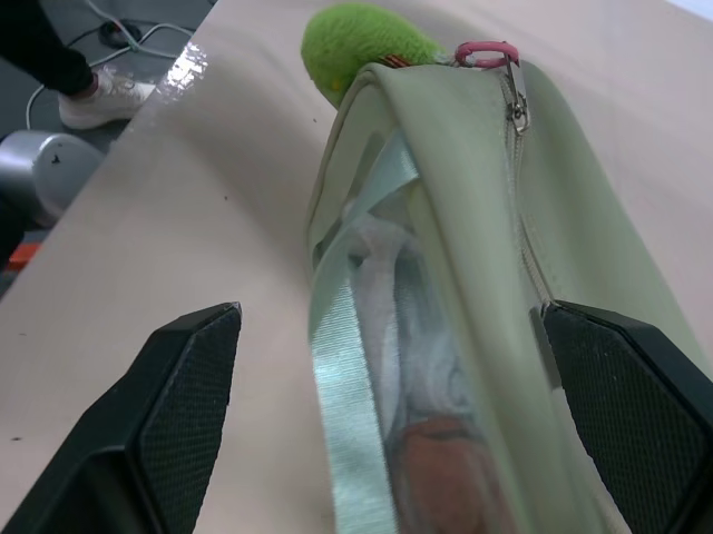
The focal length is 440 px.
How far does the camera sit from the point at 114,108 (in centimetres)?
99.6

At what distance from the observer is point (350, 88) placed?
0.528 ft

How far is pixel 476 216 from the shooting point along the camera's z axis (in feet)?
0.344

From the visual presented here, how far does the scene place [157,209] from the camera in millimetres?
266

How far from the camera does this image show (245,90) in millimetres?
326

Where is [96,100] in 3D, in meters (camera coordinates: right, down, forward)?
(-0.567, -0.371, 0.972)

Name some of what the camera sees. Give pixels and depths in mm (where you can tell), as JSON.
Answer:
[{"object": "keychain", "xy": [357, 46], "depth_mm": 158}, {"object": "pouch", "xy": [446, 277]}]

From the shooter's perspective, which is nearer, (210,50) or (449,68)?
(449,68)

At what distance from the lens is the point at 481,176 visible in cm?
11.1

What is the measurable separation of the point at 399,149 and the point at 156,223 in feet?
0.632

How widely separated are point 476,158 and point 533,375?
5.5cm

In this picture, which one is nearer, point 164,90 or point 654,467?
point 654,467

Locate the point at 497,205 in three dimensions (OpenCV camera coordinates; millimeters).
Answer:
(36, -15, 108)

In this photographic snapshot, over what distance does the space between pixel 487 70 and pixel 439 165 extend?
5.7 cm

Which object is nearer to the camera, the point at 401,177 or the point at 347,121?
the point at 401,177

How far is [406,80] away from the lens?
4.85 inches

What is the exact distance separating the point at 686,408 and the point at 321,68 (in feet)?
0.508

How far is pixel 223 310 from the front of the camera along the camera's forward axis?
95mm
